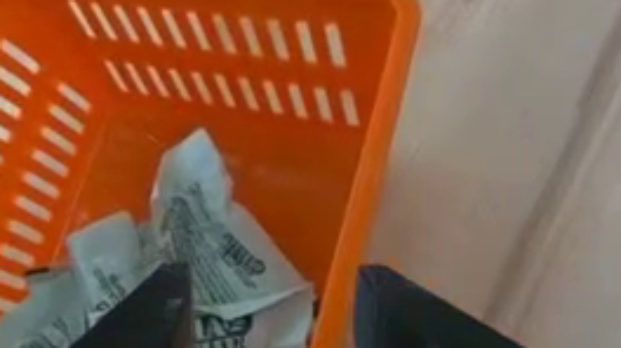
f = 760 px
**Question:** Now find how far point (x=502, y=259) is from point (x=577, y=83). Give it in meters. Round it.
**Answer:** 0.05

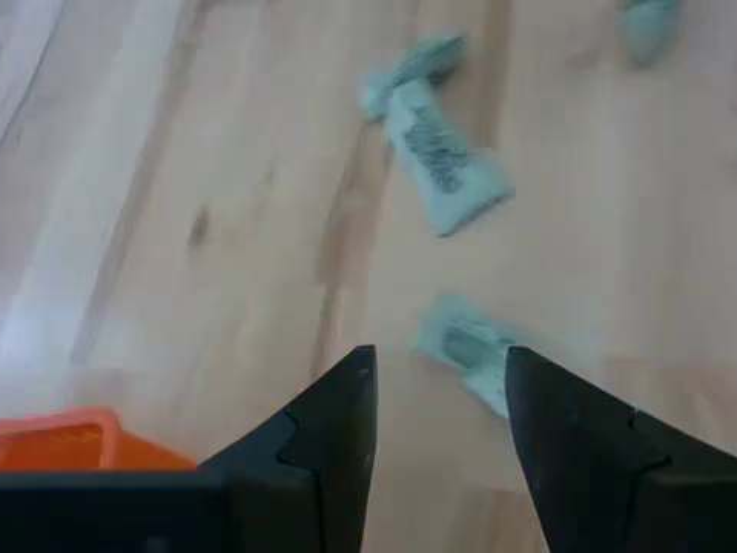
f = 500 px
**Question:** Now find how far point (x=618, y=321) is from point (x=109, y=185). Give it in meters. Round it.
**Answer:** 0.24

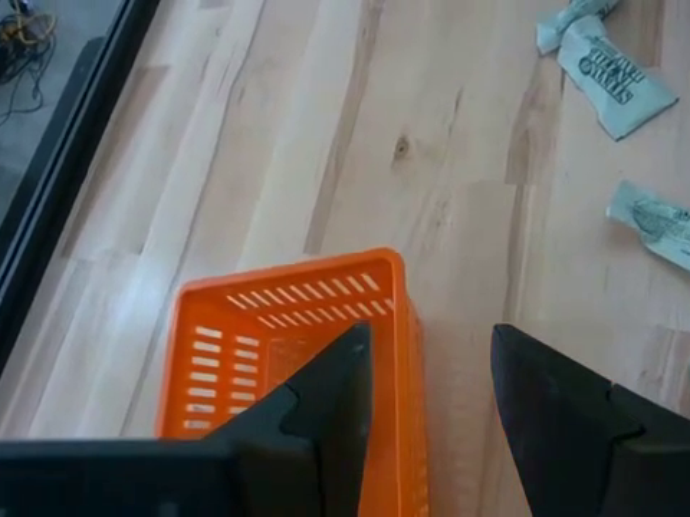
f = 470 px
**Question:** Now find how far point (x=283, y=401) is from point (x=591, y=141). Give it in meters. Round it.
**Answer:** 0.21

